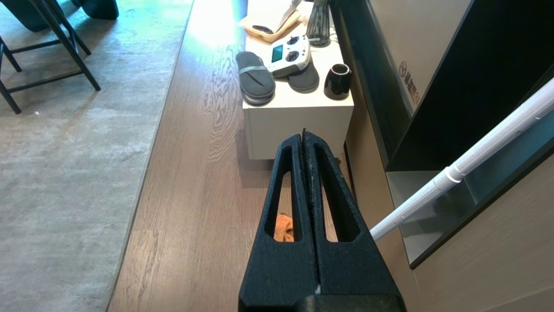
Input: Find the distance between pixel x=162, y=67 and the camera. Measure in feet.
Output: Estimated at 6.0 feet.
Input: distance from camera to the cloth at x=284, y=229? Measure in feet.
Output: Approximately 3.7 feet.
Input: What's the camera depth reading for pixel x=144, y=143? Measure in feet.
Output: Depth: 4.8 feet.
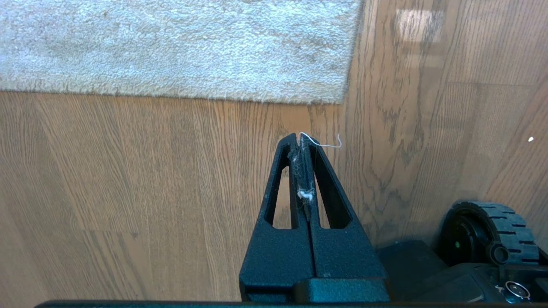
Input: Find the distance between pixel x=15, y=197 and the camera. Measure in feet.
Output: Estimated at 1.8 feet.
Input: distance from camera to the rug at x=171, y=47? Measure in feet.
Output: Approximately 1.3 feet.
Input: What's the camera depth reading for pixel x=540, y=80? Measure in feet.
Output: Depth: 1.3 feet.
